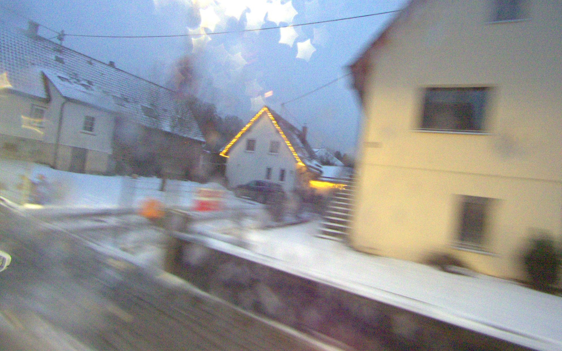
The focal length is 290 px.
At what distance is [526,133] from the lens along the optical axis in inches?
266

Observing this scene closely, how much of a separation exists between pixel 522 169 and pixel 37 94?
86.6ft

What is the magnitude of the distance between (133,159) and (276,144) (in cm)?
1316

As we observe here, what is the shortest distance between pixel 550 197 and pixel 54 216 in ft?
36.6

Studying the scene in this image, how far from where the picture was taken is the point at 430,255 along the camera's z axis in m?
7.30

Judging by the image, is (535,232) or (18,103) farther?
(18,103)

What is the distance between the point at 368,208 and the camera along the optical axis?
794cm

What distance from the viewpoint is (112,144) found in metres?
24.3

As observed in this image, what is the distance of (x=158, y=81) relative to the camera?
3640 mm

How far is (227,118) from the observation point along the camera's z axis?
14.2m

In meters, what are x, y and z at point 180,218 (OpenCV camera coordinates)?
(-2.00, 0.66, 5.68)

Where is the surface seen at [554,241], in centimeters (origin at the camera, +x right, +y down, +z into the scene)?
(574, 118, 608)

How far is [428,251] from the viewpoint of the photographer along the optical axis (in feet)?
24.1

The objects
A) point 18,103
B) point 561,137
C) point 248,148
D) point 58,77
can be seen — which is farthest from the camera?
point 248,148

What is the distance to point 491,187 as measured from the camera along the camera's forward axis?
272 inches

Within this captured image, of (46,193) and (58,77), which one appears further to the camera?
(58,77)

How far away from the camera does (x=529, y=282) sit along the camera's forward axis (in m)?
6.38

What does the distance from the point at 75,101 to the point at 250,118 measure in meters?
14.9

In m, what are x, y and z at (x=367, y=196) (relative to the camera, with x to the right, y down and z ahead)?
(2.36, 0.36, 7.96)

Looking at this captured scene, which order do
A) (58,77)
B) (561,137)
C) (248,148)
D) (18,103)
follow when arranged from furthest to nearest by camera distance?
(248,148) > (58,77) > (18,103) > (561,137)

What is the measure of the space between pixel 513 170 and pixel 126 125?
26706 mm

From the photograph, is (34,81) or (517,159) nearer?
(517,159)

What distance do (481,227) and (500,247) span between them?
0.58 metres
